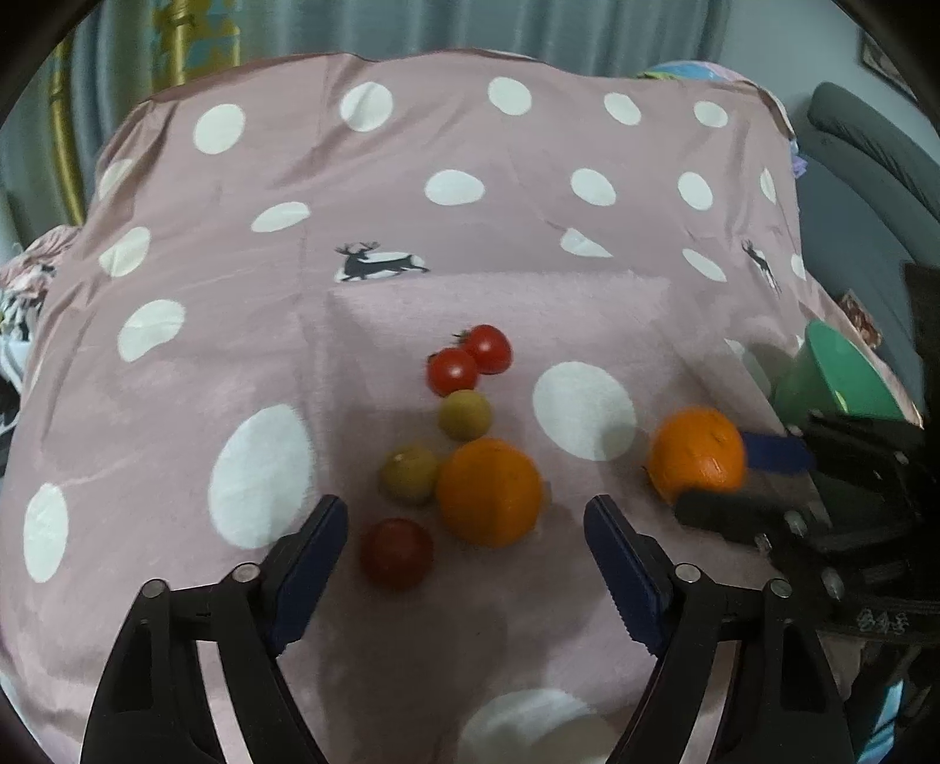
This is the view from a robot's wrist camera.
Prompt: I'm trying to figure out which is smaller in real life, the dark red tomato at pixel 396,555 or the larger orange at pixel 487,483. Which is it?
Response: dark red tomato

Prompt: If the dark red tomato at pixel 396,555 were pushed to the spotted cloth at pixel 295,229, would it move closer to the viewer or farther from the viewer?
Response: farther

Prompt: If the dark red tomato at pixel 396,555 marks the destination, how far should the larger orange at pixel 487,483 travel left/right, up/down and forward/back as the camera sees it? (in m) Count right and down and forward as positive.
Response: -0.035, 0.028, -0.006

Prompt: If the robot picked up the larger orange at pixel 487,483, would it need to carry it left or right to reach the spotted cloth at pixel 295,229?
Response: left

